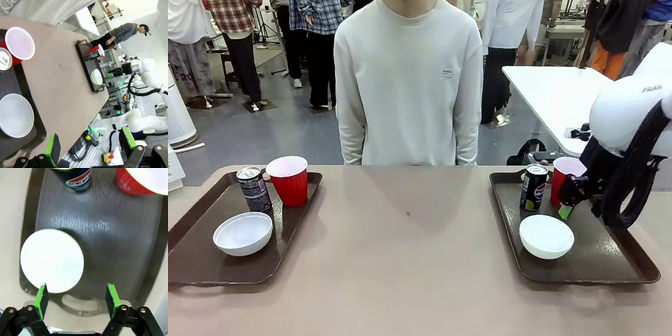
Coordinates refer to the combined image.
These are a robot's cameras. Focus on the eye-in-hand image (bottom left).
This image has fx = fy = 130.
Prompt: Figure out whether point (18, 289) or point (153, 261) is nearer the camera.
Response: point (153, 261)

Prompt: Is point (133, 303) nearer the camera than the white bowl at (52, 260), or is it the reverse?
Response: white bowl at (52, 260)

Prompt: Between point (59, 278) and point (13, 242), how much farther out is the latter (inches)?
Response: 1.9

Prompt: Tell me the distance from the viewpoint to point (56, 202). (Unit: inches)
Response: 9.1

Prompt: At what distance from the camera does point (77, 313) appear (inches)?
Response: 9.9

